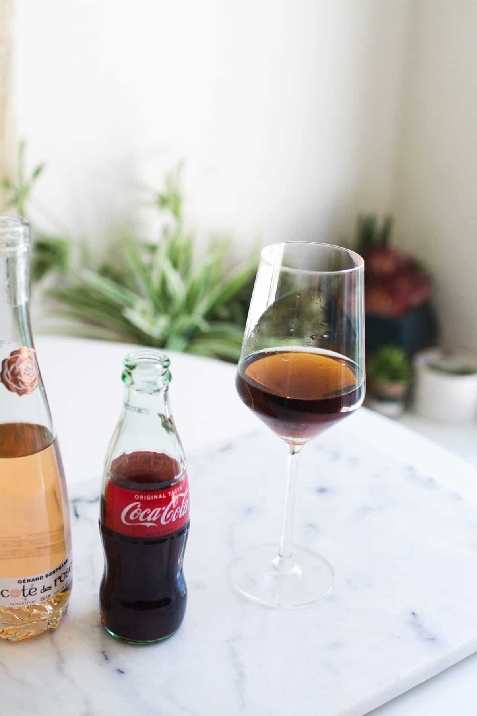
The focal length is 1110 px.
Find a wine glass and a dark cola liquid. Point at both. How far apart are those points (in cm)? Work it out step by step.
Wine glass: pixel (299, 391), depth ≈ 73.2 cm
Dark cola liquid: pixel (142, 560), depth ≈ 70.3 cm
Gap in the image plane ≈ 14.6 cm
Depth gap = 73.2 − 70.3 = 2.9 cm
Straight-line distance = √(gap in the image plane² + depth gap²) = √(14.6² + 2.9²) = 14.9 cm
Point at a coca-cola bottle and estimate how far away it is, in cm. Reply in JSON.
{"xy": [144, 509], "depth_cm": 68.5}
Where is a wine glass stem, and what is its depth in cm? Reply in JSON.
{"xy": [289, 510], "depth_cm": 78.3}
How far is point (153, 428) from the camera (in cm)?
69.7
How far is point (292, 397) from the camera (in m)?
0.73
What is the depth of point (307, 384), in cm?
73.4
